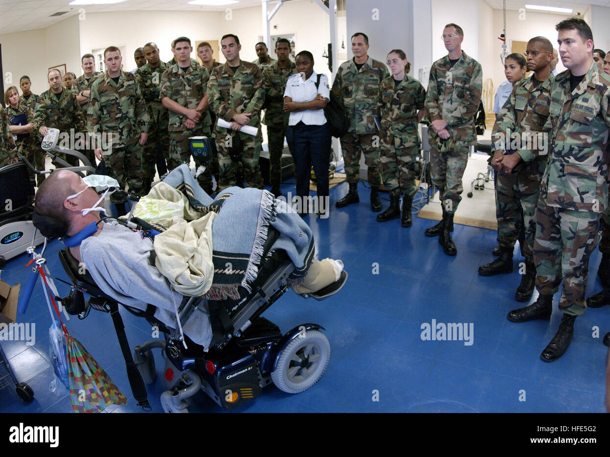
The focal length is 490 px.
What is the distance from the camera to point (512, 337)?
3.08 meters

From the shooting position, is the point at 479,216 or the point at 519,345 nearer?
the point at 519,345

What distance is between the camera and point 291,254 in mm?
2390

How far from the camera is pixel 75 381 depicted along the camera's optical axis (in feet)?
7.29

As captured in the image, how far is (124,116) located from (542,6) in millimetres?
5917

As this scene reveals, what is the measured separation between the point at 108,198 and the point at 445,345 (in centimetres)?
214

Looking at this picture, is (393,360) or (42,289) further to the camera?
(42,289)

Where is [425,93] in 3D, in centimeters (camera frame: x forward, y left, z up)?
(476, -117, 131)

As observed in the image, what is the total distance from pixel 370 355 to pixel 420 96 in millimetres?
2833

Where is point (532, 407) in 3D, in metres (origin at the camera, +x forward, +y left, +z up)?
(2.48, -1.15, -0.90)

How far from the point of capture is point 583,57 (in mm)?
2695

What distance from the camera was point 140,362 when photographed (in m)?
2.83

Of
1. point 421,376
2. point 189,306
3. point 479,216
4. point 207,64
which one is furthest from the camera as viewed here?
point 207,64

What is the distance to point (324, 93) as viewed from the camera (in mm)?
5044

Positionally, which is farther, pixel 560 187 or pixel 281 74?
pixel 281 74

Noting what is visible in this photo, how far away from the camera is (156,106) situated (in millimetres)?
6202

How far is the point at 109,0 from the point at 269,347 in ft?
27.0

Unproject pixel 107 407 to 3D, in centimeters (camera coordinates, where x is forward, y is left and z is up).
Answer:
(267, 108, -98)

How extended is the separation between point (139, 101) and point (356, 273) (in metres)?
3.27

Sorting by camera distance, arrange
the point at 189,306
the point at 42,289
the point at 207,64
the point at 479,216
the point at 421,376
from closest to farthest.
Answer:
the point at 189,306 < the point at 421,376 < the point at 42,289 < the point at 479,216 < the point at 207,64

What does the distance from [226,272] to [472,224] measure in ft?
11.4

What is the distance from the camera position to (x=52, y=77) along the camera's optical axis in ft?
21.1

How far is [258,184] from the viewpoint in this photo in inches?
223
